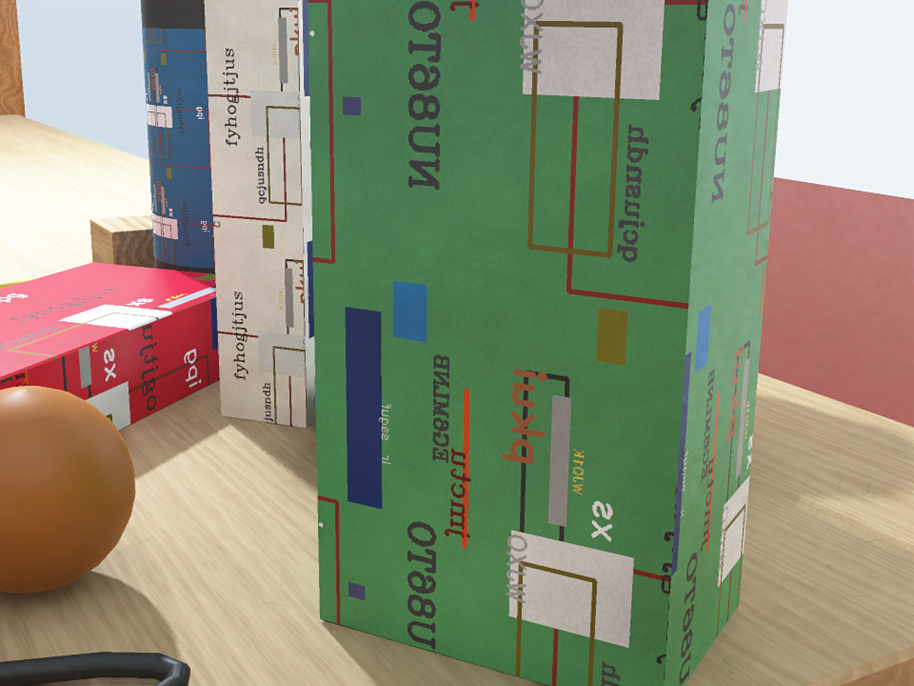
Operator: Tell me how far into the scene the spot at (83, 180) sits, measured from the camera.
Robot: 116.8 centimeters
Operator: In the actual world, the spot at (895, 211) is how far from the ball at (58, 488)?
Robot: 522.4 centimeters
Operator: What's the range from the camera to the ball at (58, 488)?
Robot: 31.0 centimeters
Operator: depth check: the spot at (115, 554) vs the spot at (808, 196), which is farther
Robot: the spot at (808, 196)
Operator: Quick one: depth of the spot at (539, 191)?
Robot: 26.2 centimeters
Operator: Say which is more distant from the camera: the spot at (581, 16) or the spot at (895, 211).
Robot: the spot at (895, 211)
Operator: Quick one: depth of the spot at (447, 54)?
Robot: 26.5 centimeters
